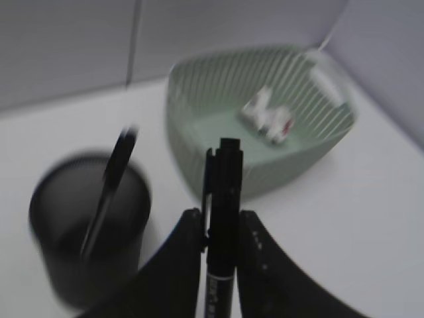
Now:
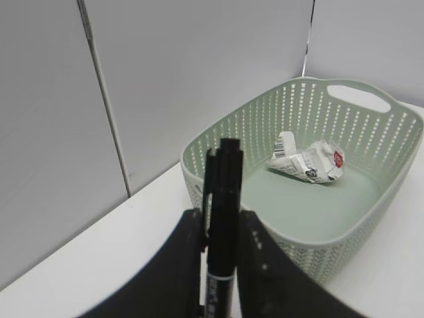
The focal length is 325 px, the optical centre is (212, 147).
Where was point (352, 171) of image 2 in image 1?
[298, 141]
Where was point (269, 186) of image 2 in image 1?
[232, 126]
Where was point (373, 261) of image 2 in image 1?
[271, 201]
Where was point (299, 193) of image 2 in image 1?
[250, 140]
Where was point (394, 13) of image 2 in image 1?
[408, 31]
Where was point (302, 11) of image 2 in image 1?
out of view
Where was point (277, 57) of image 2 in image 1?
[297, 28]
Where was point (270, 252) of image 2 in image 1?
on the gripper
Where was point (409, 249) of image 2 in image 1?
[301, 205]
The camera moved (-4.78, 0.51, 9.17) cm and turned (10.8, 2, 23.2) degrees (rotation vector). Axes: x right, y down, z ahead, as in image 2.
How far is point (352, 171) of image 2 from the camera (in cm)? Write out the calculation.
Same point in image 1: (298, 141)
Lens distortion: small
With the camera's turn undone = (298, 141) rotated by (-10.8, -2, -23.2) degrees = (290, 170)
Shift in x = 290 - 352 = -62 px
Pixels from centre = 290 - 212 = 78 px
Depth = (focal length * move right - pixels from centre * move ahead) / shift = (325 * (-4.78) - 78 * 9.17) / (-62) = (-1553.5 - 715.26) / (-62) = -2268.76 / (-62) = 36.6 cm
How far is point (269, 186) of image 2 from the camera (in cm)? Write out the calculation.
Same point in image 1: (232, 126)
Lens distortion: small
With the camera's turn undone = (232, 126) rotated by (-10.8, -2, -23.2) degrees = (223, 182)
Shift in x = 223 - 269 = -46 px
Pixels from centre = 223 - 212 = 11 px
Depth = (focal length * move right - pixels from centre * move ahead) / shift = (325 * (-4.78) - 11 * 9.17) / (-46) = (-1553.5 - 100.87) / (-46) = -1654.37 / (-46) = 36.0 cm
